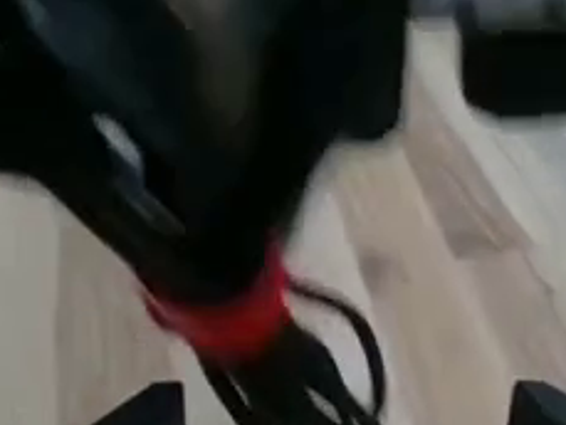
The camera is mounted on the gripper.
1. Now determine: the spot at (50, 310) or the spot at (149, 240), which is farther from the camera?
the spot at (50, 310)
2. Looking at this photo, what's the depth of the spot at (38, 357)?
33.8 centimetres or so.
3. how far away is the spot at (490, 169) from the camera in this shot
That's 42.6 centimetres.
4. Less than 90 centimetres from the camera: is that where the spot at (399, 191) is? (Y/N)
Y
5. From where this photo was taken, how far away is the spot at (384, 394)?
I'd estimate 32.0 centimetres.
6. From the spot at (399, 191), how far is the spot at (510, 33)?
22.6 centimetres
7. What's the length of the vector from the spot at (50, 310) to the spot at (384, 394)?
Roughly 15.2 centimetres in a straight line.
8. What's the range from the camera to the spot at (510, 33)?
Approximately 18.9 centimetres.
